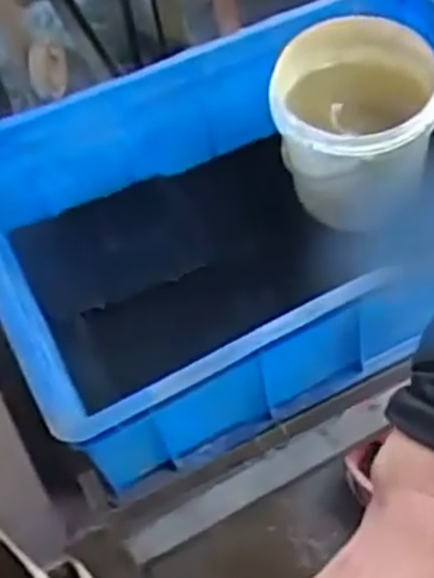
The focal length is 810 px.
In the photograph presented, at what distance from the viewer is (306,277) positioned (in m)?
0.83

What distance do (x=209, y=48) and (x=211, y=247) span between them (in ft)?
0.63

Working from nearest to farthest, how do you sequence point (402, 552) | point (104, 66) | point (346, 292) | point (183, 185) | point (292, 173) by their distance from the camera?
point (402, 552)
point (346, 292)
point (292, 173)
point (183, 185)
point (104, 66)

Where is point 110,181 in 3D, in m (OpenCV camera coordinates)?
(-0.109, -0.110, 0.875)

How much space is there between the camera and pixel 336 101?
842mm

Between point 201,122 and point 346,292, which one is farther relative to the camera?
point 201,122

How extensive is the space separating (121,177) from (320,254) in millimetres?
225

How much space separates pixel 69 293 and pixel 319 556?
734mm

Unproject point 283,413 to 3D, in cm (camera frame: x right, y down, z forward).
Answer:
(6.0, 11.3, 72.6)

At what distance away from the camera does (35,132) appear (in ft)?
2.57

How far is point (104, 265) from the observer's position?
0.81 meters

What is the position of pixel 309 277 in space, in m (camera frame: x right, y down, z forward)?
(0.096, -0.012, 0.832)

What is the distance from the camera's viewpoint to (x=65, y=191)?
2.802 feet

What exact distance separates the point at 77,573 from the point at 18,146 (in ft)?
1.33

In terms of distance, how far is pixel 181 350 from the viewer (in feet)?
2.63

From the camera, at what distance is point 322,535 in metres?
1.31

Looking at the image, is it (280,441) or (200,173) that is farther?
(200,173)

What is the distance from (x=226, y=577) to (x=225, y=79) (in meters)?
0.78

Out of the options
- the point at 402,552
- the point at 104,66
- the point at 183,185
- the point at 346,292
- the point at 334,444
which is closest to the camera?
the point at 402,552

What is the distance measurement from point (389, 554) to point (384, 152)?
45.2 centimetres

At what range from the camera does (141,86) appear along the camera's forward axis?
79.8 centimetres

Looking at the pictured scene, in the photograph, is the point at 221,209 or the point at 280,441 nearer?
the point at 280,441

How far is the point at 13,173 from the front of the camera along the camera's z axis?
0.81 meters
